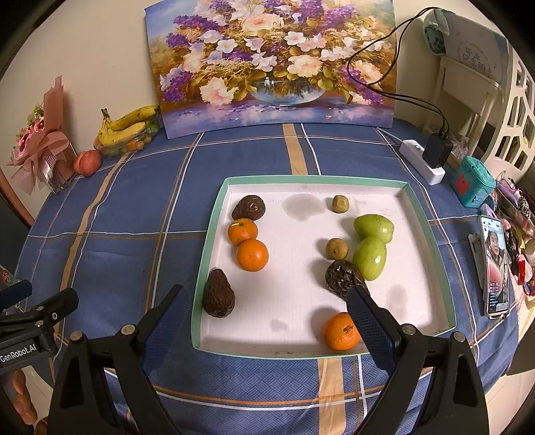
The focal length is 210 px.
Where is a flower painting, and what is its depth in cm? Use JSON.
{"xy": [229, 62], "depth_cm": 32.7}
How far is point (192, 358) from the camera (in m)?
0.18
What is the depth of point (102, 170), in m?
0.41
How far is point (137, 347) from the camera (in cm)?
5.8
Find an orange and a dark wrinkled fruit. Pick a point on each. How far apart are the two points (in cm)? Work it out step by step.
Orange: at (251, 254), depth ≈ 21.4 cm
Dark wrinkled fruit: at (218, 298), depth ≈ 18.8 cm
Gap across the image ≈ 5.1 cm
Depth gap = 21.4 - 18.8 = 2.6 cm
Distance = √(gap across the image² + depth gap²) = √(5.1² + 2.6²) = 5.7 cm
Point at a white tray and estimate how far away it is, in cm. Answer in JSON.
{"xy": [285, 302], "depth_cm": 20.8}
